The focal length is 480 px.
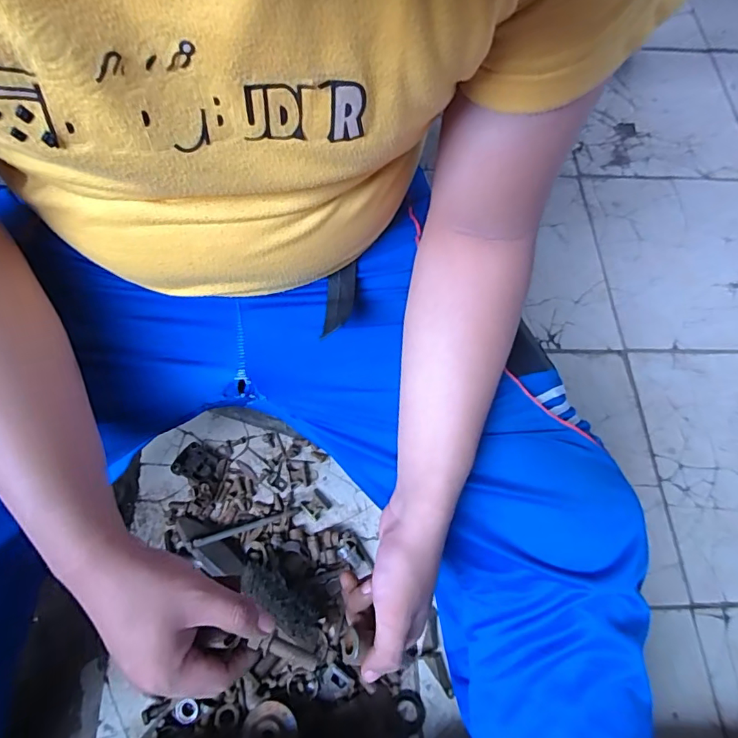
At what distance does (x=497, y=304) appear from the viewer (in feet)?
1.28

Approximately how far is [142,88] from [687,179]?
113.5cm

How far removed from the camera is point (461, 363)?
391 mm

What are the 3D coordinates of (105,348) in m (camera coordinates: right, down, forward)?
(-0.230, -0.018, 0.412)

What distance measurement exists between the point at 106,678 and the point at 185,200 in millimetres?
601

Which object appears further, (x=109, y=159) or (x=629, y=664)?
(x=629, y=664)

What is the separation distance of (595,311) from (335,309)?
641 millimetres

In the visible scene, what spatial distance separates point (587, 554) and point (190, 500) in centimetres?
52.3

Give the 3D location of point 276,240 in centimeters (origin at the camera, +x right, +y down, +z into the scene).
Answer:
(-6.8, -9.3, 35.0)

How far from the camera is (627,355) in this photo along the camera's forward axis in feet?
2.81

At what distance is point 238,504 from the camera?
69.0 centimetres

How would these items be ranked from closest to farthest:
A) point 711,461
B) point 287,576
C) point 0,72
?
point 0,72
point 287,576
point 711,461

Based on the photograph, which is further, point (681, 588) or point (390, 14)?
point (681, 588)

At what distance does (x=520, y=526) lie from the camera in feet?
1.38

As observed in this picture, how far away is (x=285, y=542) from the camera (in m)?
0.67

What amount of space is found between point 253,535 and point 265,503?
1.90 inches

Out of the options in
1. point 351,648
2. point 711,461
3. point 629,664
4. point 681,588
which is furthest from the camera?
point 711,461

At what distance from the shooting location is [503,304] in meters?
0.39

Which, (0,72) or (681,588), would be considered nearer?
(0,72)

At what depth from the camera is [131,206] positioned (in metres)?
0.31

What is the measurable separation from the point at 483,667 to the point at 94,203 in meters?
0.51

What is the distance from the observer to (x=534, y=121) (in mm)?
302

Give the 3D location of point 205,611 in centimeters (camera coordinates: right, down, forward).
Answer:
(-11.0, 16.3, 31.9)
